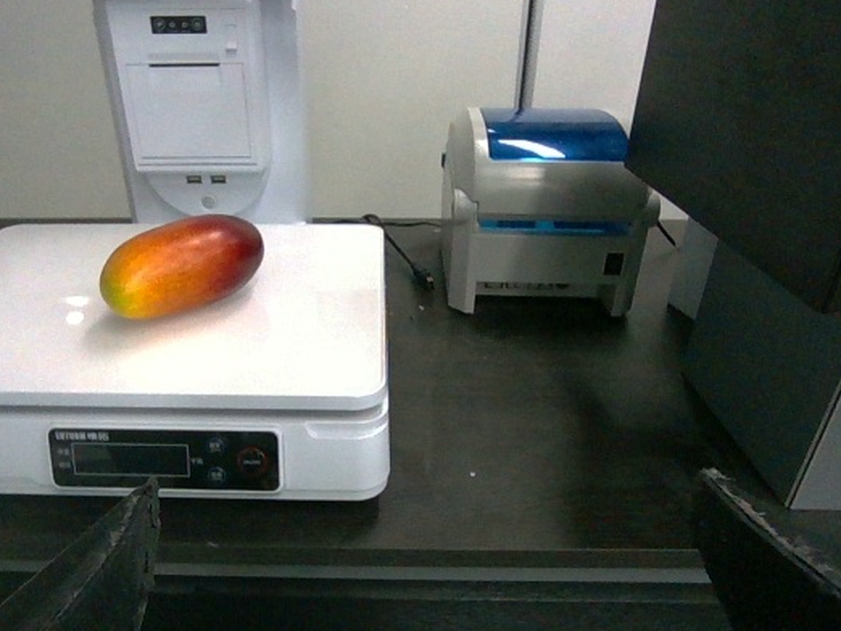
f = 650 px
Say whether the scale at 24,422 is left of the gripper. Yes.
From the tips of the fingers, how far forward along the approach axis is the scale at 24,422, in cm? 22.1 centimetres.
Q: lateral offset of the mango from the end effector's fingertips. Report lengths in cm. Left: 12.0 centimetres.
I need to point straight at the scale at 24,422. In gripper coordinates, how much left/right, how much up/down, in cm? Left: 20.1 centimetres / down: 14.8 centimetres.
